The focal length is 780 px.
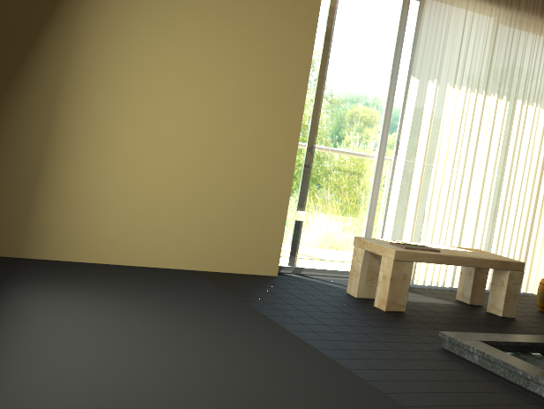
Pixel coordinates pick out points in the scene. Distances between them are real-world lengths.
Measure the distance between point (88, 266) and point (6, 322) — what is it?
155 centimetres

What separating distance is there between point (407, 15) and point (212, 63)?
5.73ft

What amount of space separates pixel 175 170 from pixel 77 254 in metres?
0.83

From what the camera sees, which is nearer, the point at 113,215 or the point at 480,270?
the point at 113,215

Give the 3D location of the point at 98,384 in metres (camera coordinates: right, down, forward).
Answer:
(-0.62, 0.64, 2.86)

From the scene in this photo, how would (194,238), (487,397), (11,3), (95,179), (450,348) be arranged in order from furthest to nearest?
1. (194,238)
2. (95,179)
3. (11,3)
4. (450,348)
5. (487,397)

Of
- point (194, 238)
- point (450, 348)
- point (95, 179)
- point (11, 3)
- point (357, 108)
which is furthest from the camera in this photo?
point (357, 108)

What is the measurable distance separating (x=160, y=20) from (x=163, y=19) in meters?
0.02

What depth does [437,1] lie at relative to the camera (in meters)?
5.92

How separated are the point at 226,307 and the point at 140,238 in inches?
42.9

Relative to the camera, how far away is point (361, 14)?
232 inches

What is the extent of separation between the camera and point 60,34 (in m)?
4.86

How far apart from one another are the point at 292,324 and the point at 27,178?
191cm

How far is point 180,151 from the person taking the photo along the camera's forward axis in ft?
17.3

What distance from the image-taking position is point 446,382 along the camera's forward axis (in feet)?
11.6

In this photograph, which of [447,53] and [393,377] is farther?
[447,53]

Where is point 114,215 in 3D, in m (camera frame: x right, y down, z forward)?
(-1.02, 0.07, 5.15)

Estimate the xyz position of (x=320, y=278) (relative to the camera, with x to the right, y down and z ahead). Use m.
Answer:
(0.37, 0.56, 5.89)

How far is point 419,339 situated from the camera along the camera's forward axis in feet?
14.2

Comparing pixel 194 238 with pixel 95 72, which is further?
pixel 194 238

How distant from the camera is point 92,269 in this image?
492 centimetres

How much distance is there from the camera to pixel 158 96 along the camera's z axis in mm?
5161

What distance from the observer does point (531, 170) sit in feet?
21.4
